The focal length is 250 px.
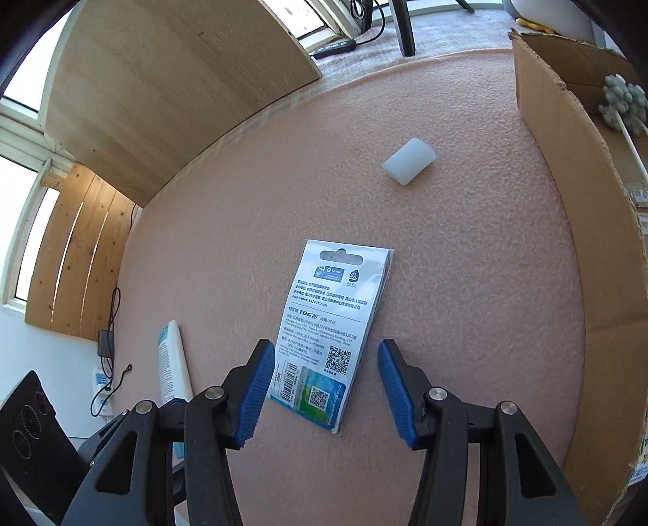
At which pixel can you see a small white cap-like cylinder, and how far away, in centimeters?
[409, 161], 13.1 centimeters

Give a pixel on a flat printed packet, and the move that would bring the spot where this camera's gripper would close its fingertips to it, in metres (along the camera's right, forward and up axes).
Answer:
[332,324], offset (0.003, 0.007, 0.013)

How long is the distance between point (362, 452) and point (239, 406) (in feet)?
0.271

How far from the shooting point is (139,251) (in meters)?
0.414

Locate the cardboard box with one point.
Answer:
(611, 263)

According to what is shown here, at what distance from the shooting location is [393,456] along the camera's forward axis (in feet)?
0.342

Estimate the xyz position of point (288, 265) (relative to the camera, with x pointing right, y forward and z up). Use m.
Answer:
(-0.026, 0.173, 0.011)

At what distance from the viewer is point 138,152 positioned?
33.7 centimetres

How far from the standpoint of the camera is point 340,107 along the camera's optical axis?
7.56 inches

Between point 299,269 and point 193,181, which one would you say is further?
point 193,181

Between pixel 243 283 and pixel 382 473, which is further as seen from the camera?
pixel 243 283

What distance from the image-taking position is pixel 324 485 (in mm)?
117

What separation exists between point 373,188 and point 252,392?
0.442ft

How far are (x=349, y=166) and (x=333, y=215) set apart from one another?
1.61 inches

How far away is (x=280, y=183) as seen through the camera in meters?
0.203

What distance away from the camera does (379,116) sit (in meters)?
0.164

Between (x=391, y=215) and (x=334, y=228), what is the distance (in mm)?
38

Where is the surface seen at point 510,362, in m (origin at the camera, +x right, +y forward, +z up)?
(0.086, 0.088, -0.038)

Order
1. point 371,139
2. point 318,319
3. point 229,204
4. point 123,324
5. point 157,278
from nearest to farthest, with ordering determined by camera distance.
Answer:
point 318,319 < point 371,139 < point 229,204 < point 157,278 < point 123,324

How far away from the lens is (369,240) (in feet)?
0.473
